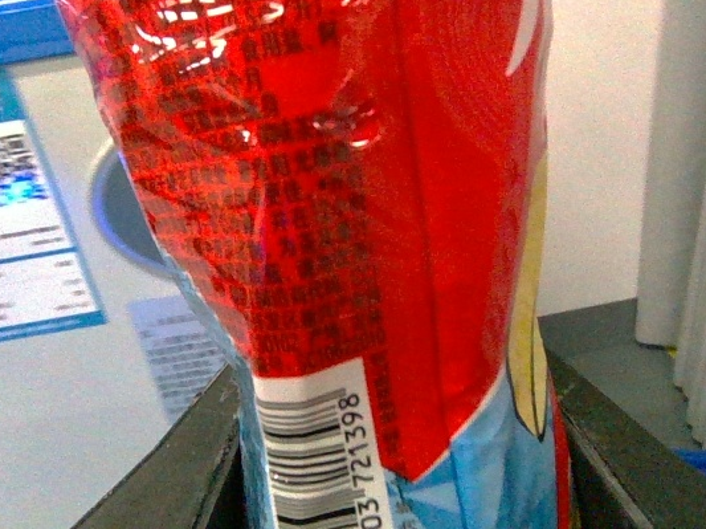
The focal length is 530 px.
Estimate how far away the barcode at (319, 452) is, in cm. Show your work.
Actual span ≈ 1.3 cm
Edges: (268, 461), (375, 444)
Span in pixels = √((375 - 268)² + (461 - 444)²) = 108 px
Distance from the camera = focal length × actual span / span in pixels = 530 × 1.3 / 108 = 6.4 cm
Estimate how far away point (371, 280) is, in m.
0.062
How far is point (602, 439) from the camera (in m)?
0.069
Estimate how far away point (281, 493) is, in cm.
6.3
